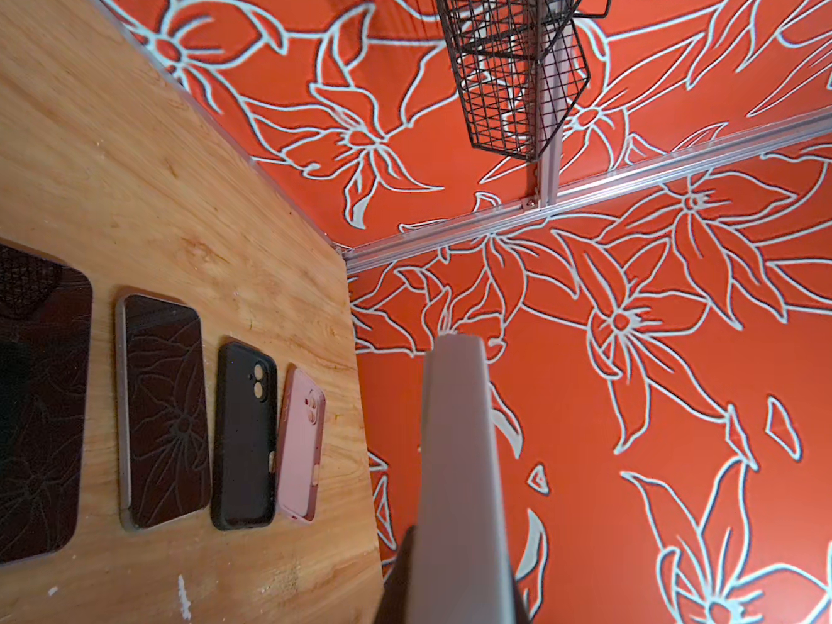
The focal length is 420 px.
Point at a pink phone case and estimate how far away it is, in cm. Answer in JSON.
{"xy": [304, 403], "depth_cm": 50.5}
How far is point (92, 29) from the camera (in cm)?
32.8
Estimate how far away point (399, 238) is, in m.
0.824
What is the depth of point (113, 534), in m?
0.253
